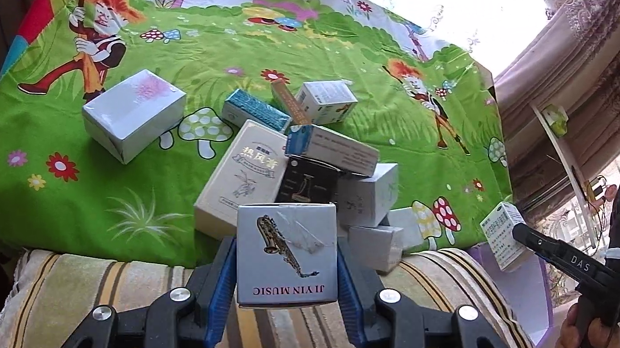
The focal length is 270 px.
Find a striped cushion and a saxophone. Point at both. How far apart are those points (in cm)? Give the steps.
Striped cushion: pixel (119, 290), depth ≈ 14.0 cm
Saxophone: pixel (288, 254), depth ≈ 9.9 cm
Gap in the image plane ≈ 11.5 cm
Depth gap = 14.0 - 9.9 = 4.1 cm
Distance = √(gap in the image plane² + depth gap²) = √(11.5² + 4.1²) = 12.2 cm
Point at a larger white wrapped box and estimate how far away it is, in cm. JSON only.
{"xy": [133, 113], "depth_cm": 21.7}
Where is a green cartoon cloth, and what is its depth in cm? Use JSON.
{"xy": [221, 55], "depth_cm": 35.6}
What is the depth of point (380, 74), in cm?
48.1
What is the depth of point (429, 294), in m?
0.182
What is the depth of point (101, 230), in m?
0.189
